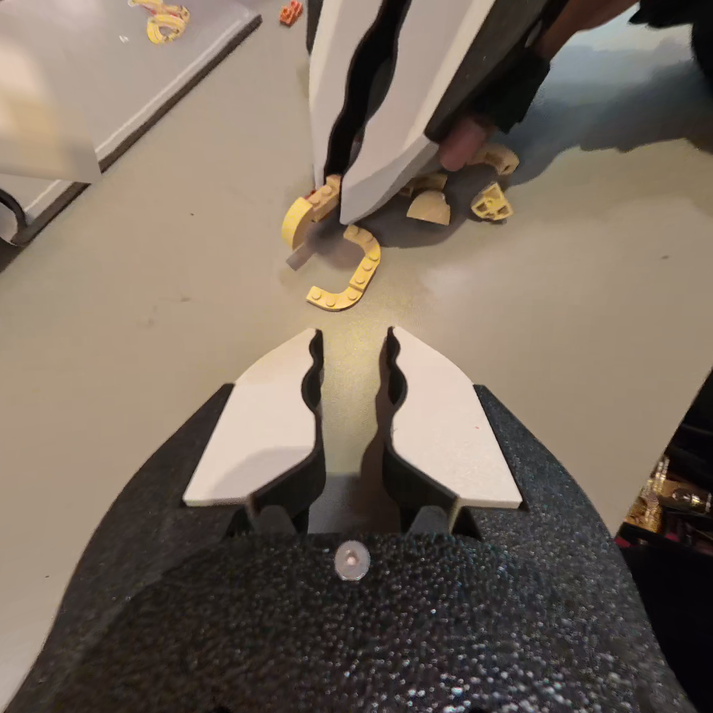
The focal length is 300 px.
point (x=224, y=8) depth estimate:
0.185 m
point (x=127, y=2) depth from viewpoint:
0.184 m
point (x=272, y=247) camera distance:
0.157 m
